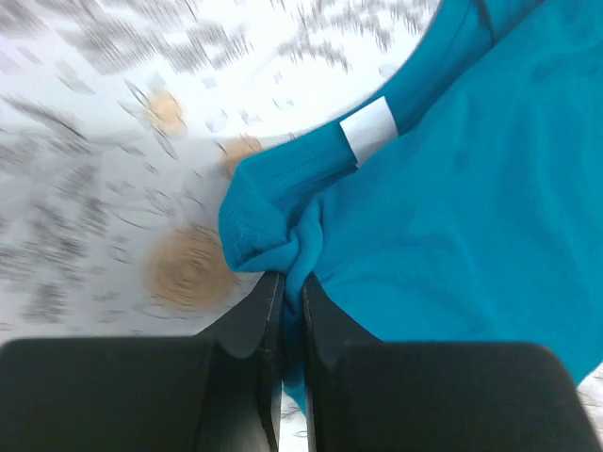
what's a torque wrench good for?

it tightens bolts to a set amount of torque so they aren't too loose or too tight.

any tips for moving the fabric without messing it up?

keep a firm pinch on it and lift slowly so it doesn't snag or bunch up.

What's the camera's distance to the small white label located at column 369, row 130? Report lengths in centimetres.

17.3 cm

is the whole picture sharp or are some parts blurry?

some parts are blurry, especially the patterned surface on the left.

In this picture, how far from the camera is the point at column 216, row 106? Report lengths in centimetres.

15.8 cm

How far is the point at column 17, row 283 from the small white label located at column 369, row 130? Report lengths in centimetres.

16.5 cm

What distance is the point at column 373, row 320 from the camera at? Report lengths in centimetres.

17.8 cm

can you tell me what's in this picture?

a dark two-fingered gripper is pinching a piece of blue fabric with a small white tag, over a pale surface with grey and tan patterns.

